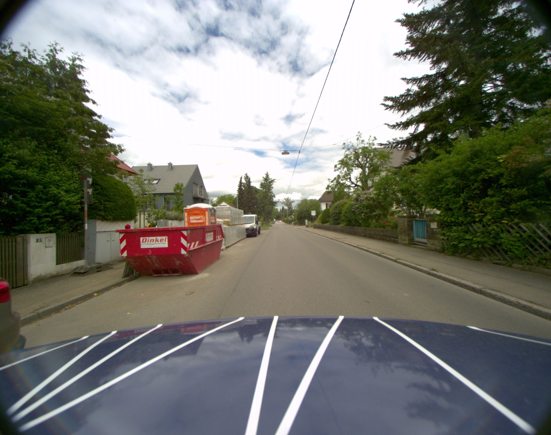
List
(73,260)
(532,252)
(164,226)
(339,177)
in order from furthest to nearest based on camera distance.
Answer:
1. (339,177)
2. (164,226)
3. (73,260)
4. (532,252)

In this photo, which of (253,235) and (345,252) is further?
(253,235)

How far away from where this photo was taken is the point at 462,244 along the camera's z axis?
609 centimetres

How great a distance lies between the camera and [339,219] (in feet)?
66.9

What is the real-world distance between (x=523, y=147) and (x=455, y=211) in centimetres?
210

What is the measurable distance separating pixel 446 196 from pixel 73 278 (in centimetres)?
1146

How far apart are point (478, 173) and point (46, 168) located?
1158cm

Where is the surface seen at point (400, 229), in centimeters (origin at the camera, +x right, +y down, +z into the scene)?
(594, 47, 925)

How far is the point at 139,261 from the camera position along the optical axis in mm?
4838

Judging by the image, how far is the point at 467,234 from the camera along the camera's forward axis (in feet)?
19.7

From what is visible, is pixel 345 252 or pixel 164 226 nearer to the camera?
pixel 345 252

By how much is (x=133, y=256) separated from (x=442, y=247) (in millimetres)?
9752

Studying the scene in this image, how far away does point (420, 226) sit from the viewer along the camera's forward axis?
27.3 feet

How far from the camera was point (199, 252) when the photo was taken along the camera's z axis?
18.2 feet

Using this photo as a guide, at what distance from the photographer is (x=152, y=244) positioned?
485cm

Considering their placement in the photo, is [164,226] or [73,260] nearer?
[73,260]

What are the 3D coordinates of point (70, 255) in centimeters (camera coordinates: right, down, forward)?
(-596, 104, 559)

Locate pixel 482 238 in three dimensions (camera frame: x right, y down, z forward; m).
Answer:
(5.86, 0.55, 5.52)

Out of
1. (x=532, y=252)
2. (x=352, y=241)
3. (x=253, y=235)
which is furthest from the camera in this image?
(x=253, y=235)

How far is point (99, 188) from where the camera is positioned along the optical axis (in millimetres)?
6525

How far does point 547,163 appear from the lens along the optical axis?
13.9ft

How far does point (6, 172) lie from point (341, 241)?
13366 mm

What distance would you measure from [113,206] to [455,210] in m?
11.5
